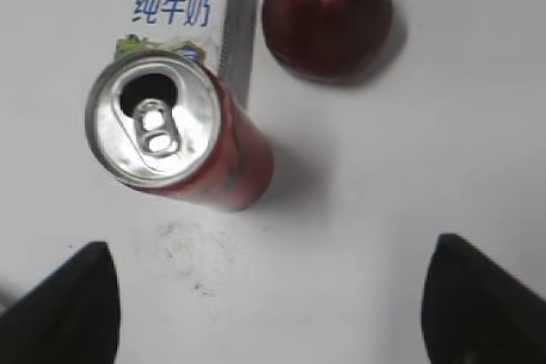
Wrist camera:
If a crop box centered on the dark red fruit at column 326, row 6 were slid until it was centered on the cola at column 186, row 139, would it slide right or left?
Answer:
Left.
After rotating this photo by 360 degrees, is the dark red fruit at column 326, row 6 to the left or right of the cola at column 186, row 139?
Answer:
Right.
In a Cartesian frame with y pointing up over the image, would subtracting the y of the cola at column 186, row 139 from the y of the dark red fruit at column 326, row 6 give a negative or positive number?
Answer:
Positive.
